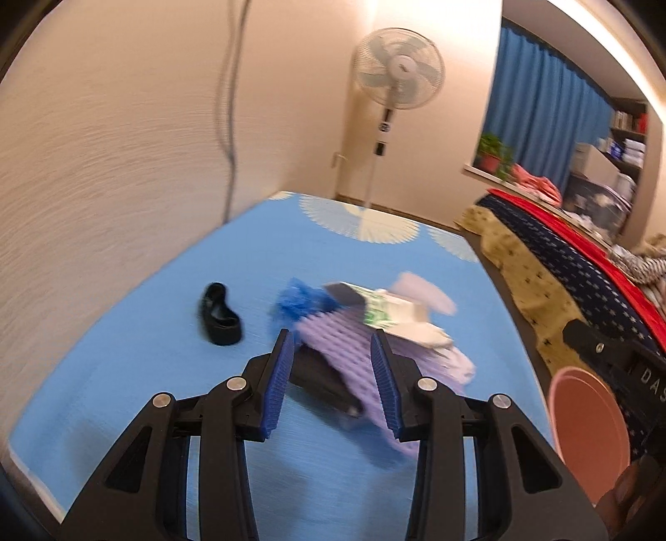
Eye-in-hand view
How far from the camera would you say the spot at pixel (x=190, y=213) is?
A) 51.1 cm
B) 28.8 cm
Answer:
B
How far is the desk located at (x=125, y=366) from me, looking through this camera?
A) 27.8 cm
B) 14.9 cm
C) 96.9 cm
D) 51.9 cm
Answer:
B
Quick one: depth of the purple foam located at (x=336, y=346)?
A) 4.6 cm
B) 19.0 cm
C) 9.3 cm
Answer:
B
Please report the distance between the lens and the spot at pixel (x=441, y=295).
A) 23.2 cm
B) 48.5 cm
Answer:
A
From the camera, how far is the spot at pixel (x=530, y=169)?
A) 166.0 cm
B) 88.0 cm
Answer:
A
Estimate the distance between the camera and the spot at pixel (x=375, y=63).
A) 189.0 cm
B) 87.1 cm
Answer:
B
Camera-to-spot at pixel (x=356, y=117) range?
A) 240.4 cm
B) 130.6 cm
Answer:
B
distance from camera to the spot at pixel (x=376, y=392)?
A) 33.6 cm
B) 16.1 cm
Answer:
B
